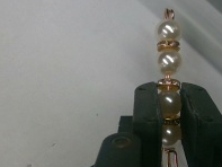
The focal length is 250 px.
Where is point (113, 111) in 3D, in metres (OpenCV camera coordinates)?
(0.002, 0.015, 0.132)

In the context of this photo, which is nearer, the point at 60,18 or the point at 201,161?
the point at 201,161

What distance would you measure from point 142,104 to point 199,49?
6.0cm

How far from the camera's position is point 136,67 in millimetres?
132

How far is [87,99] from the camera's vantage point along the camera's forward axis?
0.135 metres

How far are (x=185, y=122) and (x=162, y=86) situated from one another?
18 millimetres

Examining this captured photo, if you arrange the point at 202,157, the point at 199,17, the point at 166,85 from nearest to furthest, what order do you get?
1. the point at 202,157
2. the point at 166,85
3. the point at 199,17

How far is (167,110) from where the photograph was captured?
0.095 m

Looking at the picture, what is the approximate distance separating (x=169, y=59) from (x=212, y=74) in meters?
0.041

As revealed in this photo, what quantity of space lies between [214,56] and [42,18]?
98 mm

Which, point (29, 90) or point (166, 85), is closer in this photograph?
point (166, 85)

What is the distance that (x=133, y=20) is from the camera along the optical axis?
135 millimetres

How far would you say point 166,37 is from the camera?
9.8 centimetres

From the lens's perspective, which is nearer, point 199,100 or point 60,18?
point 199,100

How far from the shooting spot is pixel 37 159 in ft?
0.452

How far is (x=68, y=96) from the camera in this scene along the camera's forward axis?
138 mm

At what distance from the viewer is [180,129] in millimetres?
95

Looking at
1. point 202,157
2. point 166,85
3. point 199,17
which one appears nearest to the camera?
point 202,157

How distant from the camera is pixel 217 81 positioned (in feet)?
0.402

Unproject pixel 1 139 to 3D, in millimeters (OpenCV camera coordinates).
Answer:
(-59, 31, 143)

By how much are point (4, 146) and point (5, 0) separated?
82mm

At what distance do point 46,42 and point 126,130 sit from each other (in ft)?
0.273

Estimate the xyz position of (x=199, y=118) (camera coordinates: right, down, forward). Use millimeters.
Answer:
(28, 11, 74)
